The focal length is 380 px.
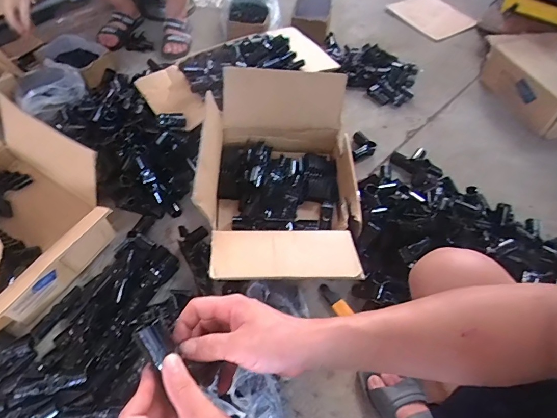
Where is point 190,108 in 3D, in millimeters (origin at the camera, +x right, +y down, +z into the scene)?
(-239, -274, 1013)

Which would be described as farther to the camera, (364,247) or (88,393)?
(364,247)

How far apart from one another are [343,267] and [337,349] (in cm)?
39.3

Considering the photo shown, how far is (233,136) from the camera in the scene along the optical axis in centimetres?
95.9

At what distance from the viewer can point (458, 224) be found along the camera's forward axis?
2.823 ft

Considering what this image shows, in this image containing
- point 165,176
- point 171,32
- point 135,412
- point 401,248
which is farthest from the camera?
point 171,32

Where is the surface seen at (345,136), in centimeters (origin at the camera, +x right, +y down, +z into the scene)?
(16.7, -18.2, 96.5)

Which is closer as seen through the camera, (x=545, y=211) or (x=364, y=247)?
(x=364, y=247)

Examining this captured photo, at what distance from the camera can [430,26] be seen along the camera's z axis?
162.2cm

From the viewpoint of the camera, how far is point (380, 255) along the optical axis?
87.7 centimetres

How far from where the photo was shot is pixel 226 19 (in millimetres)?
1483

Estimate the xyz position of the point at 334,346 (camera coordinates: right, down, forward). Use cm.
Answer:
(5.3, 13.3, 37.0)

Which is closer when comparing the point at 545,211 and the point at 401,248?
the point at 401,248

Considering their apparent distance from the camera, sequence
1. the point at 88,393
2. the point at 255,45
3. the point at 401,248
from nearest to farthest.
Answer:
the point at 88,393, the point at 401,248, the point at 255,45

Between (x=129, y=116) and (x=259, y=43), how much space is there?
0.452 metres

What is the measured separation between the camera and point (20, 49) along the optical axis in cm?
144.1

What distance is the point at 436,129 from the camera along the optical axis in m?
1.245

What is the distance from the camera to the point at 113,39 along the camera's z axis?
1410 millimetres

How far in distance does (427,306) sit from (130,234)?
2.369 ft

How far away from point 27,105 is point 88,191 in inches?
20.38

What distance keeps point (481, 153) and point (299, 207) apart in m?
0.649

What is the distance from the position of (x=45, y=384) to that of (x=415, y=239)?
2.645ft

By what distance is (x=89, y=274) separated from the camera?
87.6 cm
